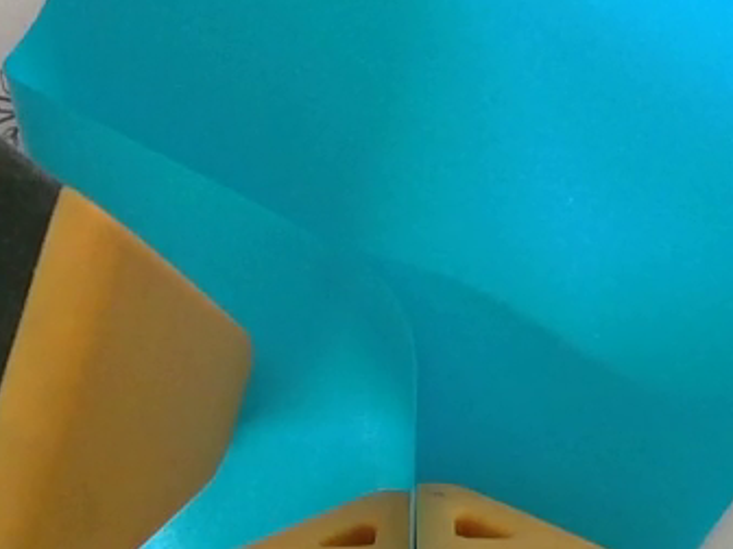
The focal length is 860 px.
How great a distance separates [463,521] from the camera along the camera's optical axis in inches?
3.32

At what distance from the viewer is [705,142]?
83 millimetres

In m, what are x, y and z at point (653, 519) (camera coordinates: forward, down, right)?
(0.088, 0.025, 0.029)

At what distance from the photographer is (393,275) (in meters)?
0.10

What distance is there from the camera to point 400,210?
0.310ft

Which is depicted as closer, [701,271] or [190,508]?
[701,271]

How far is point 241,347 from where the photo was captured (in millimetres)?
89

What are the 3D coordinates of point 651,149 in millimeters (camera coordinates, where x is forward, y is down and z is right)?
(85, -13, 29)

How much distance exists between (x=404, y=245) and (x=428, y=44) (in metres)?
0.02

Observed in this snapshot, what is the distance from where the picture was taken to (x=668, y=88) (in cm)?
8.4

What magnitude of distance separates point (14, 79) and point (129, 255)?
2.40 inches

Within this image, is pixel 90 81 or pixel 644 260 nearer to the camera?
pixel 644 260

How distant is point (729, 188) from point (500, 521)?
3.9 centimetres

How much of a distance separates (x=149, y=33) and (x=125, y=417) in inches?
2.11

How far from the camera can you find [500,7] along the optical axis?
89mm

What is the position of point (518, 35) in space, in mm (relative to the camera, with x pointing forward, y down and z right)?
(89, -25, 16)

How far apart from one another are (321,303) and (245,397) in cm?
1.5

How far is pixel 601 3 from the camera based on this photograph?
3.37 inches

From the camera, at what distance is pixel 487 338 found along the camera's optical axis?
0.302 ft

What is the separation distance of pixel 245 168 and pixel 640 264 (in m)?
0.05
